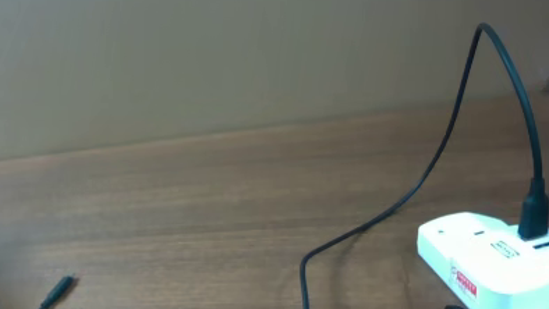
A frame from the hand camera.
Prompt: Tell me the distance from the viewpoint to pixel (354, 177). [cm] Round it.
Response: about 48 centimetres

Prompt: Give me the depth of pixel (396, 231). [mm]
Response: about 394 millimetres

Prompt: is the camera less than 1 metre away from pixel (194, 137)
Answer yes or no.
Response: yes

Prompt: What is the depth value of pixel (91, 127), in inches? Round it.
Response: about 25 inches

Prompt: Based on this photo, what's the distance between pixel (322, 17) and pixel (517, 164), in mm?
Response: about 266 millimetres

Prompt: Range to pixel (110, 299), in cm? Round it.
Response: about 36 centimetres

